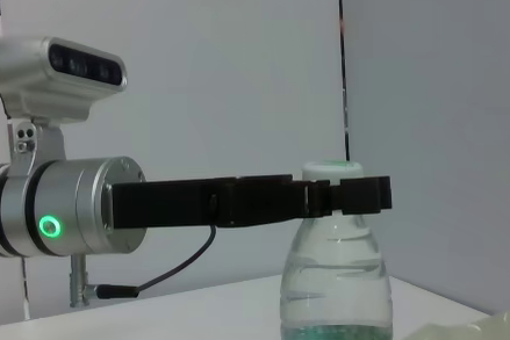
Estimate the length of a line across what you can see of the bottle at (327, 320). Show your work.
Real span: about 5.9 cm
Edges: (281, 320), (390, 320)
Apparent span = 390 - 281 = 109 px
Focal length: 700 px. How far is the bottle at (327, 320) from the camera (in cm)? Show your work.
Distance from the camera = focal length * real span / apparent span = 700 * 5.9 / 109 = 37.9 cm
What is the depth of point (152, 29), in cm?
81.1
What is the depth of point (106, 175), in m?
0.376
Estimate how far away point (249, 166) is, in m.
0.867
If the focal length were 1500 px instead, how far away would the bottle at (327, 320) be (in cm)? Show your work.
Distance from the camera = focal length * real span / apparent span = 1500 * 5.9 / 109 = 81.2 cm
